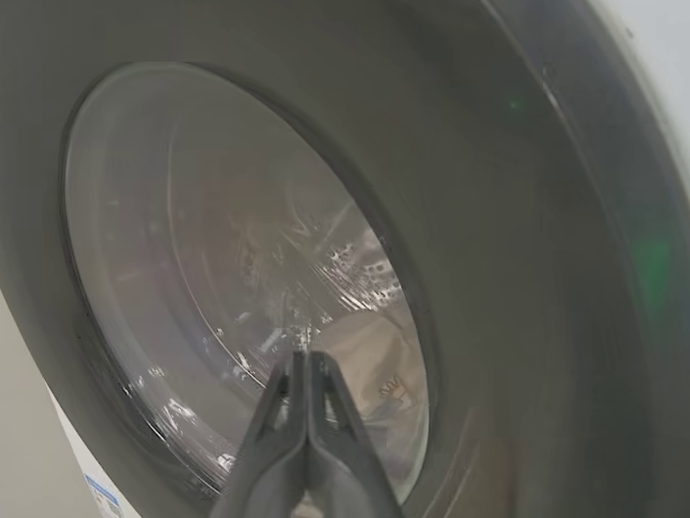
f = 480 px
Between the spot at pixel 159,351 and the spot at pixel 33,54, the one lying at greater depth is the spot at pixel 159,351.
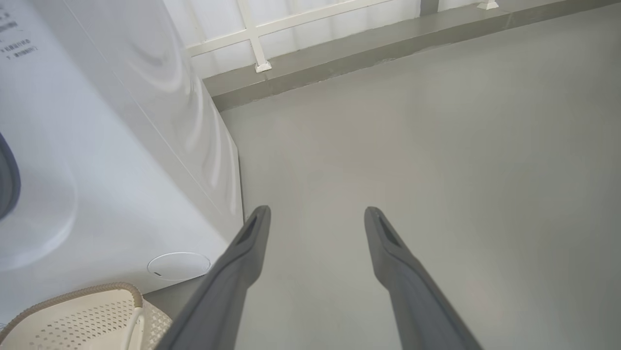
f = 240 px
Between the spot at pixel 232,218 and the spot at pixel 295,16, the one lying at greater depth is the spot at pixel 295,16.
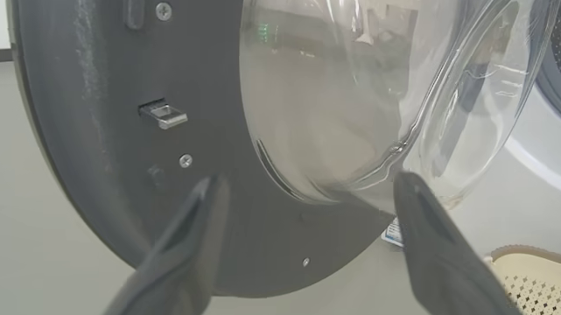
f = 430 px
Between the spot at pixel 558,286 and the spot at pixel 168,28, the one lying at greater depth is the spot at pixel 558,286.
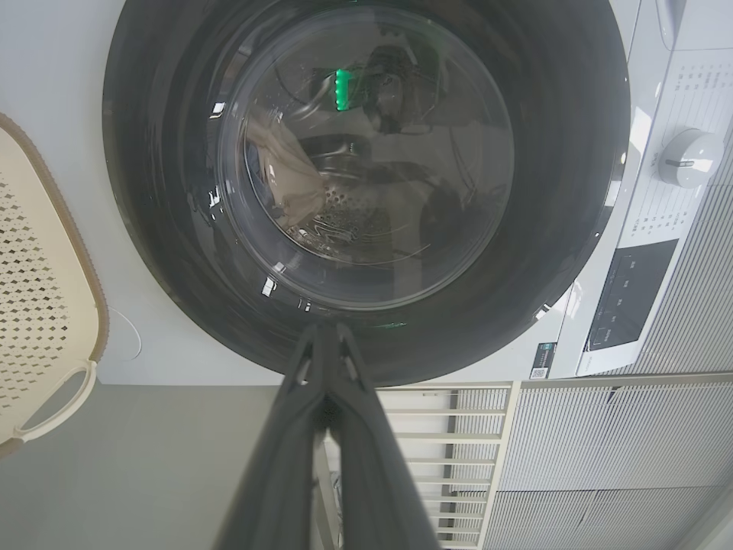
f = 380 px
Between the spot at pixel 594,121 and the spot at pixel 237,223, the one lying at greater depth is the spot at pixel 237,223.
